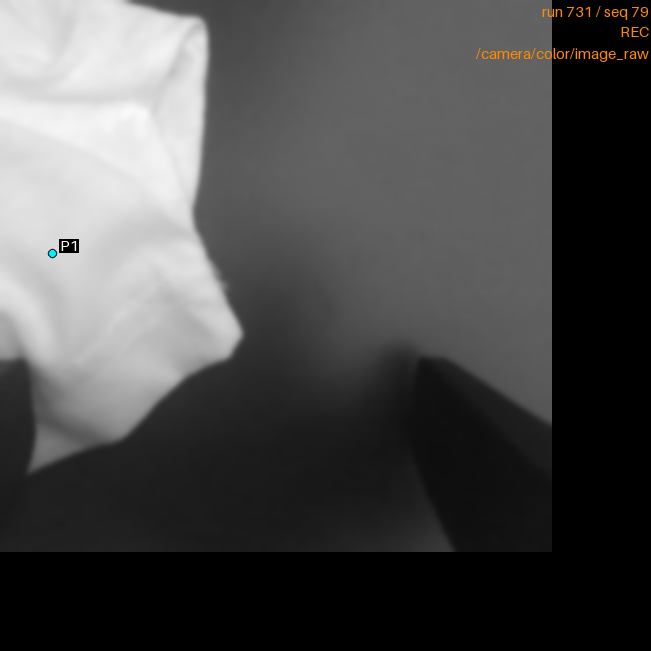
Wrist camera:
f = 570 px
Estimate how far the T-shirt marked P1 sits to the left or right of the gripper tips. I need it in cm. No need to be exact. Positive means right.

-4

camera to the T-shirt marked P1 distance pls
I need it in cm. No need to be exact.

12

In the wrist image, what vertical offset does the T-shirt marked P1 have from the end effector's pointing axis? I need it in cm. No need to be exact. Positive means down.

-3

